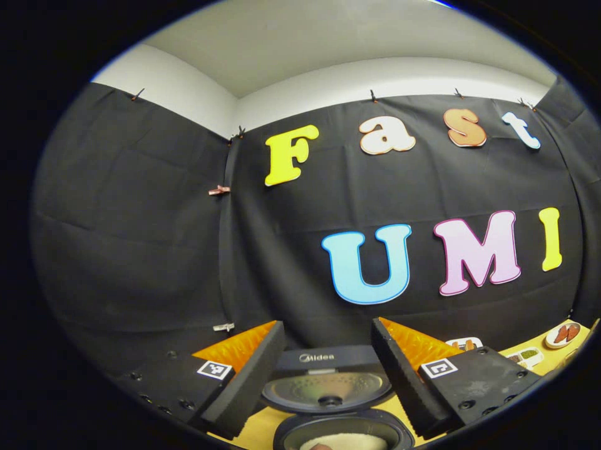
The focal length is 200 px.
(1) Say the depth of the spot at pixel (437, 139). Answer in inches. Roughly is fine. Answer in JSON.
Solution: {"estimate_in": 24}
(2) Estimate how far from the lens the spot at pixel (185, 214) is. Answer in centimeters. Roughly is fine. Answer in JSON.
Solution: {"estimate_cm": 77}
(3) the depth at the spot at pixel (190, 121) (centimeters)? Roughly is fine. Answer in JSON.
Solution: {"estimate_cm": 84}
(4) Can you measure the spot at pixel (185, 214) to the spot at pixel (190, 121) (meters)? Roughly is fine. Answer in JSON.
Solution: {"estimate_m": 0.61}
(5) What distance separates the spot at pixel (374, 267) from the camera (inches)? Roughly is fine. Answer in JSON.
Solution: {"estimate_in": 25}
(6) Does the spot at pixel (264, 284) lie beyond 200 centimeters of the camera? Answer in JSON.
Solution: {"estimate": false}
